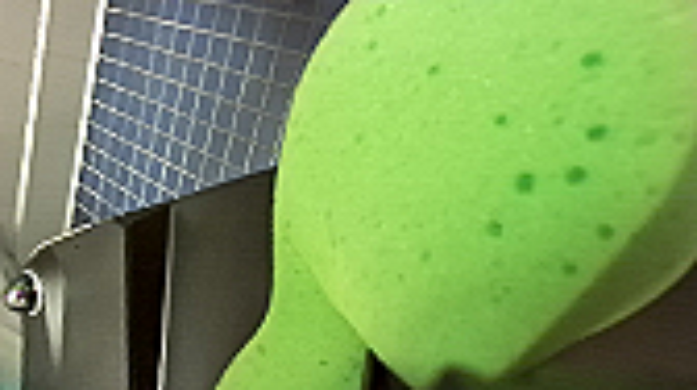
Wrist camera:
Distance of pixel (159,246) relative to the metal bin seen at (155,292)?
4.5cm.
Distance of pixel (176,358) relative to pixel (209,172)?
37.7cm.
Distance of pixel (159,118) relative to pixel (56,255)?
37.7cm.
Distance of pixel (280,85) relative to pixel (39,325)?
43.6cm.
How far does the camera sit from the metal bin seen at (155,292)?
35.7cm.
